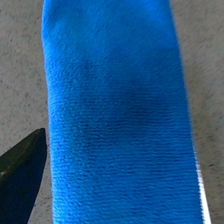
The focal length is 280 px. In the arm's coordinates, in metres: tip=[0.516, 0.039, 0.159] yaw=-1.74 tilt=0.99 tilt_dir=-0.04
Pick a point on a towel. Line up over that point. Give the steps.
Towel: pixel (118, 107)
Going straight down, the gripper lands at: (164, 169)
Error right in the image: about -0.026 m
Error up in the image: about 0.036 m
Image right, in the arm's axes = (cos(yaw), sin(yaw)) = (cos(-1.74), sin(-1.74)) = (-0.168, -0.986)
Image up, in the arm's axes = (-sin(yaw), cos(yaw)) = (0.986, -0.168)
Move = error right * image right + error up * image up = -0.026 * (-0.168, -0.986) + 0.036 * (0.986, -0.168) = (0.040, 0.020) m
New position = tip + move = (0.516, 0.039) + (0.040, 0.020) = (0.556, 0.059) m
Length of the move = sqrt(0.040^2 + 0.020^2) = 0.045 m
Already lined up (within 0.02 m)? 0.045 >= 0.02, so no
